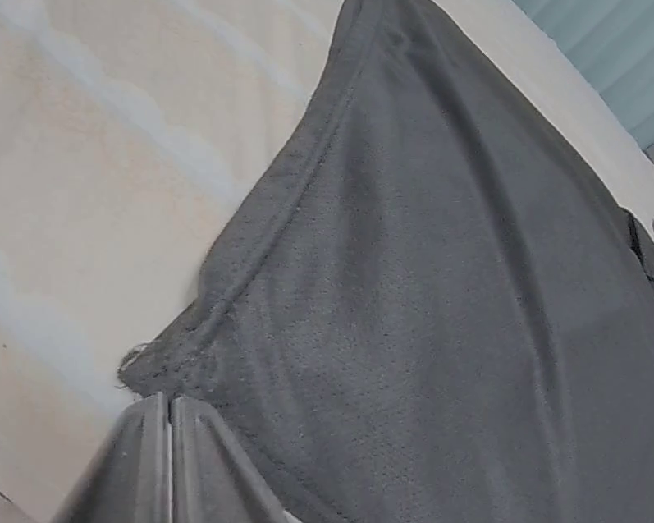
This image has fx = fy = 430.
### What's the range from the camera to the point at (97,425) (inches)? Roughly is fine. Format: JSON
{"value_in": 4}

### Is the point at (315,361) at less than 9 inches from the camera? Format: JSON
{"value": true}

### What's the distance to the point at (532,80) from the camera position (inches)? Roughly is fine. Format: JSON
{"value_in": 22}

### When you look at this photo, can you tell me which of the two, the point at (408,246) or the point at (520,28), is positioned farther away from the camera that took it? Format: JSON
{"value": "point at (520,28)"}

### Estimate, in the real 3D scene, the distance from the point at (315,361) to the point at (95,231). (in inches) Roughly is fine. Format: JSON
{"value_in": 3}

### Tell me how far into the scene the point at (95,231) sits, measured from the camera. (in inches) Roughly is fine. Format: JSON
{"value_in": 4}

